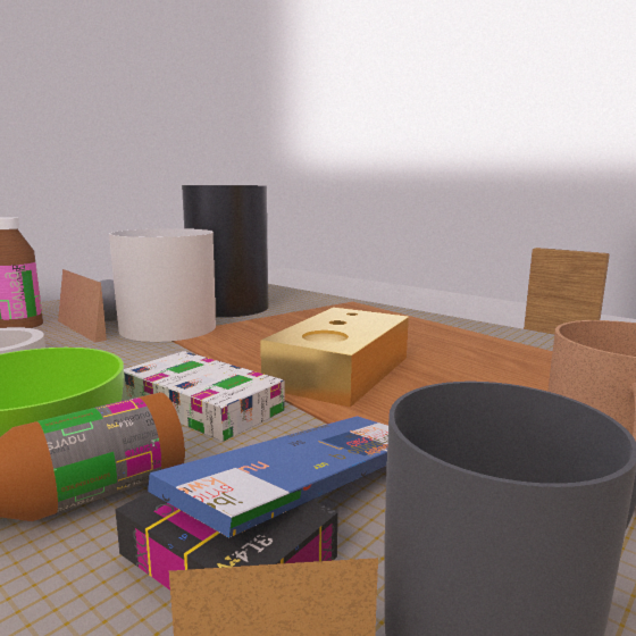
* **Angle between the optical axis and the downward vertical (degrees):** 76
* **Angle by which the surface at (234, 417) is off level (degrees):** 90
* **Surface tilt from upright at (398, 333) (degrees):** 0
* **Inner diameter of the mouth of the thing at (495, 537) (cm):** 8.1
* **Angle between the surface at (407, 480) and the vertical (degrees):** 0
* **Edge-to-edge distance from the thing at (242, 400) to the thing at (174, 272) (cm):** 12.5
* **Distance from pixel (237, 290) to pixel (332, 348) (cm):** 32.6
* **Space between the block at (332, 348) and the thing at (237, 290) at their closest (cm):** 19.3
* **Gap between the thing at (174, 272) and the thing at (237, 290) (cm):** 1.9
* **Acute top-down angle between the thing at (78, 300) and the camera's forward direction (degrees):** 43
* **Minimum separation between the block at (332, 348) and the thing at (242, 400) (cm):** 2.1
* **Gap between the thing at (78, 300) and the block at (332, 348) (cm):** 25.2
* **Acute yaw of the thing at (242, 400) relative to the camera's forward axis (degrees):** 53
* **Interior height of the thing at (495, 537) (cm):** 9.4
